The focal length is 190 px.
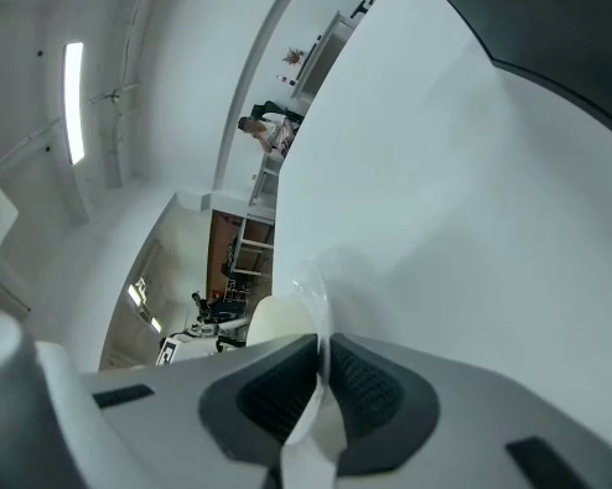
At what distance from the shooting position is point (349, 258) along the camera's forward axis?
0.151 metres

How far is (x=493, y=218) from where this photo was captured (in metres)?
0.057

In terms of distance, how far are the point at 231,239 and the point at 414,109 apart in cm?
414.3

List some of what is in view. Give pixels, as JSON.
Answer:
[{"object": "food", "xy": [279, 321]}]

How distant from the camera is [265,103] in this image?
2.262m

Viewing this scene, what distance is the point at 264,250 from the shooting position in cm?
417.2

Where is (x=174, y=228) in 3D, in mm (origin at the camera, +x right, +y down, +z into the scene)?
(-2763, -330, 3510)

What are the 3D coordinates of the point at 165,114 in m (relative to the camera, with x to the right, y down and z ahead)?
(-2.123, -1.912, 2.109)

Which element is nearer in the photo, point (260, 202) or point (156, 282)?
point (260, 202)

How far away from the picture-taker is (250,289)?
182.86 inches

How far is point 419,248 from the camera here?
0.301 feet

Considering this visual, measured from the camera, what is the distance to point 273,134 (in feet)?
7.215

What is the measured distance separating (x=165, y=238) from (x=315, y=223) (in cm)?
459.9

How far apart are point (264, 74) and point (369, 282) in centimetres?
307.2

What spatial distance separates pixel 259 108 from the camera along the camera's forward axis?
7.457 feet

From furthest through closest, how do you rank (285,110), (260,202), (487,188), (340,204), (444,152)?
(260,202) > (285,110) > (340,204) > (444,152) > (487,188)

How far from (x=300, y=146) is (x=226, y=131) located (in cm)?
280.8

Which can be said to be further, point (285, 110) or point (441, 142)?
point (285, 110)
